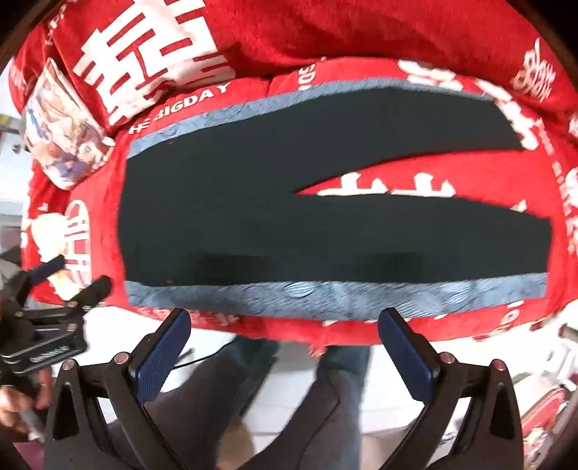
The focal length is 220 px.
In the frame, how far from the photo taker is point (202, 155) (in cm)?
33.5

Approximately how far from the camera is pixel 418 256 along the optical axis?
9.79 inches

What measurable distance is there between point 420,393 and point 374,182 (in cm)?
26.7

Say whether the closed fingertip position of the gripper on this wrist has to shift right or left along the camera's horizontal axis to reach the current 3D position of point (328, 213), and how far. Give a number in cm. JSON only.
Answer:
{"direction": "right", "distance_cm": 5.5}

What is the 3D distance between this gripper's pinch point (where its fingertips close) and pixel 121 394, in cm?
10.1

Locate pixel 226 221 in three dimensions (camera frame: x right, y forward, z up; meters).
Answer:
(-0.083, 0.310, 0.036)

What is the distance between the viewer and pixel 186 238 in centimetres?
31.9

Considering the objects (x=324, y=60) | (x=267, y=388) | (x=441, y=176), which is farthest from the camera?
(x=267, y=388)

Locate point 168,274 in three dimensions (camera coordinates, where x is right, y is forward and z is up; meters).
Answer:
(-0.190, 0.326, -0.046)

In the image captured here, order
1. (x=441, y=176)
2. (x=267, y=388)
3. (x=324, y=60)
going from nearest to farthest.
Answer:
(x=441, y=176)
(x=324, y=60)
(x=267, y=388)

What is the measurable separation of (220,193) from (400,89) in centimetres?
35.7

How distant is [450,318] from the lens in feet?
0.87

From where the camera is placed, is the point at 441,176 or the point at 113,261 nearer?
the point at 441,176

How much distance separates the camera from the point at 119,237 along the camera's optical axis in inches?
14.02

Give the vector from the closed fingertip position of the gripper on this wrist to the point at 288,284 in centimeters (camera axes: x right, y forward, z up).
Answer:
(0.3, 16.5, -1.4)

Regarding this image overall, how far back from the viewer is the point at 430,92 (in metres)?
0.27

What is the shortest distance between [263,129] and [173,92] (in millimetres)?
280

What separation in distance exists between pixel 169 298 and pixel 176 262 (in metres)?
0.07

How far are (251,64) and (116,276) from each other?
0.51 metres

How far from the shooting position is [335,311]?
281 mm

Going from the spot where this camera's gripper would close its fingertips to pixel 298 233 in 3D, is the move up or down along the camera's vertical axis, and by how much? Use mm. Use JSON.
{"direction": "up", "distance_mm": 53}

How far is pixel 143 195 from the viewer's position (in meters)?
0.34

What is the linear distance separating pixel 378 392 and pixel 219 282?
2.622 feet

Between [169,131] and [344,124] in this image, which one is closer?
[344,124]

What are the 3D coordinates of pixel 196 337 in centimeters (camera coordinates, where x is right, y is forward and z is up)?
(-39.8, 89.0, -41.4)

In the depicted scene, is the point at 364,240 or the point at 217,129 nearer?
the point at 364,240

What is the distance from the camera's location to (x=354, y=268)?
27.0 cm
